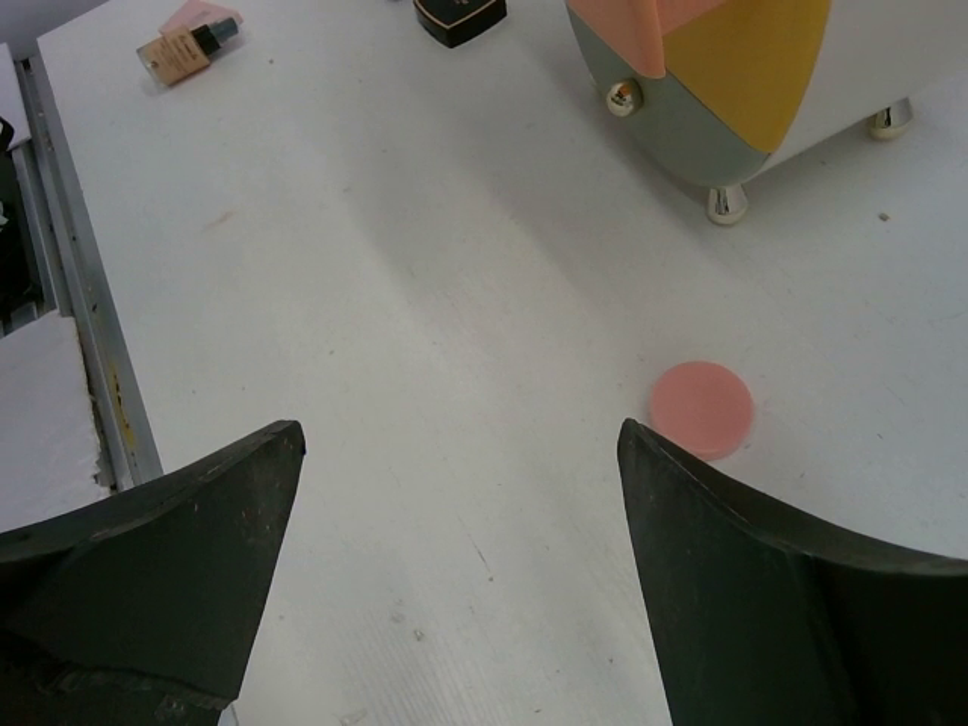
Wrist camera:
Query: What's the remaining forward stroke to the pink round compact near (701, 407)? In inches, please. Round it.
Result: 4 inches.
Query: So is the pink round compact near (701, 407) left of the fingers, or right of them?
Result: Right.
